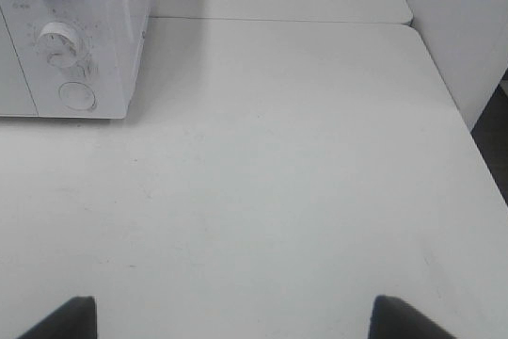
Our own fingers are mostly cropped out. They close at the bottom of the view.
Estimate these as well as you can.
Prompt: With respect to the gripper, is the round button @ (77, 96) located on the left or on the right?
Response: Left

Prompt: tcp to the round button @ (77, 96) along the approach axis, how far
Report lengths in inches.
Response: 15.7in

